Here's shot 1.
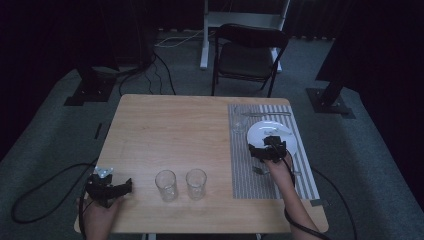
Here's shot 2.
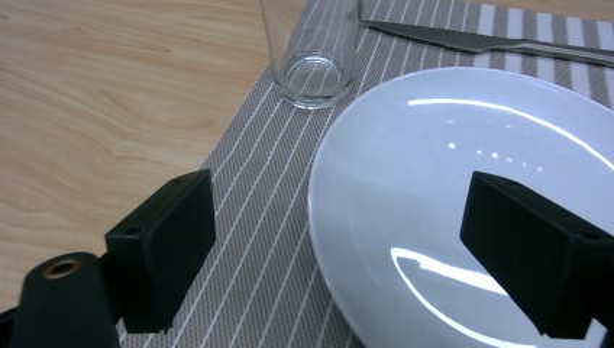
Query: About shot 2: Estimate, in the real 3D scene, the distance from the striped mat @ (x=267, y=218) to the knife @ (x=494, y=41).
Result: roughly 22.5 cm
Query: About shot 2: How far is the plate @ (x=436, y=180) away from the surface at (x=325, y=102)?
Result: roughly 8.8 cm
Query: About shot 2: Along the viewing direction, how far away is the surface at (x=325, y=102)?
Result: roughly 21.5 cm
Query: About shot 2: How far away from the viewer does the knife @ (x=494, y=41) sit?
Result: roughly 24.7 cm
